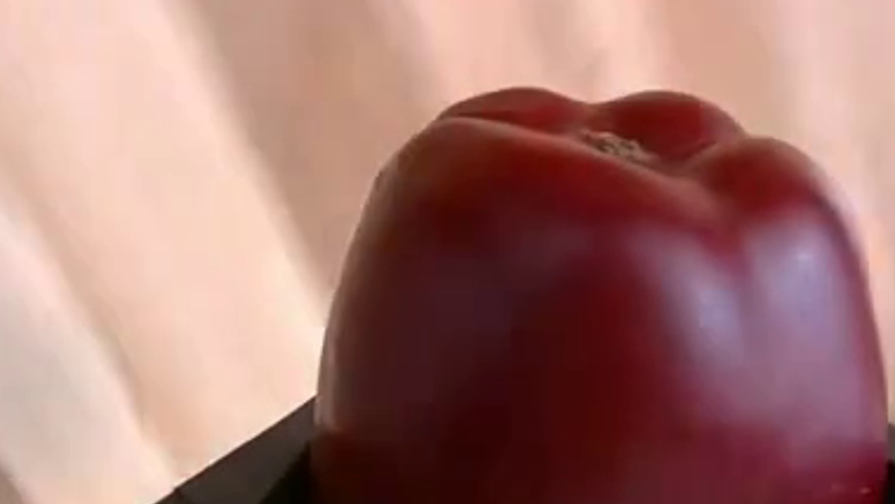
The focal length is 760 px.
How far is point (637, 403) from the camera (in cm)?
6.7
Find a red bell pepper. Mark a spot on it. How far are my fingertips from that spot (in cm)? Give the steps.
Where the fingertips would meet: pixel (598, 433), depth ~ 10.9 cm
Red bell pepper: pixel (601, 448), depth ~ 6.8 cm
Forward = object depth - fingertip depth = 6.8 - 10.9 = -4.1 cm
Right of the fingertips ~ -0.4 cm
Down from the fingertips ~ -0.6 cm
Straight-line distance = sqrt(forward**2 + right**2 + down**2) = sqrt((-4.1)**2 + (-0.4)**2 + (-0.6)**2) = 4.2 cm
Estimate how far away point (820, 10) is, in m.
0.189
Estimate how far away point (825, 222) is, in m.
0.076
